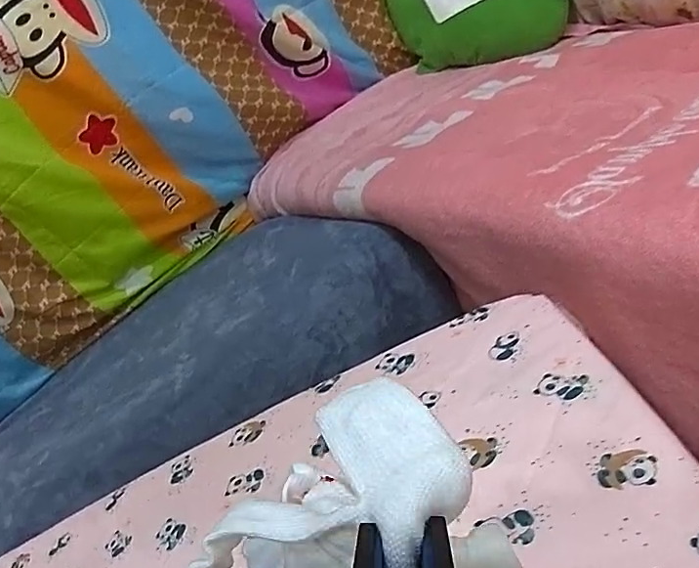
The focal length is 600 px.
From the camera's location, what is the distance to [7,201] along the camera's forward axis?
82.6cm

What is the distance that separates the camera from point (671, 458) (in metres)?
0.285

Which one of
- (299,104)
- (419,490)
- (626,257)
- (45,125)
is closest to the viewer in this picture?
(419,490)

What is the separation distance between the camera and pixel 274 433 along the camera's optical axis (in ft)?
1.578

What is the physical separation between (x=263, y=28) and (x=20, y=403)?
2.472 ft

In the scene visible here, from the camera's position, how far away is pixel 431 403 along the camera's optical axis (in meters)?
0.422

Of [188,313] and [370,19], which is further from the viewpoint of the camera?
[370,19]

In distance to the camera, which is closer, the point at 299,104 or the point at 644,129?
the point at 644,129

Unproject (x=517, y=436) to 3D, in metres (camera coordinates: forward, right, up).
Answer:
(0.355, 0.104, -0.092)

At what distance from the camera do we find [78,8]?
82.4 centimetres

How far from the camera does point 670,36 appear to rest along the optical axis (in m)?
0.820

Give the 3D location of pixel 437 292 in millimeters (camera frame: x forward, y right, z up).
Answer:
(795, 116, -11)

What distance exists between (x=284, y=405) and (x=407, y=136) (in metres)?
0.495

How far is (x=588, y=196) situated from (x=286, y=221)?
59.4 cm

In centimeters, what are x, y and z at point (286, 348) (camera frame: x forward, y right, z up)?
(71.3, -7.5, -7.5)

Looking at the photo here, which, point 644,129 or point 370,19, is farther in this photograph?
point 370,19

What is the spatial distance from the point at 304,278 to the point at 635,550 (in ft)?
1.875

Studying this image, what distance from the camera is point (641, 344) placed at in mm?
457

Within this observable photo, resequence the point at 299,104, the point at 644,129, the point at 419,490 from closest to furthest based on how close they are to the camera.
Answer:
the point at 419,490 → the point at 644,129 → the point at 299,104

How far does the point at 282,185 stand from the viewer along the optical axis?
1.011 meters

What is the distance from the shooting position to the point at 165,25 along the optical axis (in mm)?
915

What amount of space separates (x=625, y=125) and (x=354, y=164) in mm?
395

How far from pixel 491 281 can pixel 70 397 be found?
61.8 centimetres
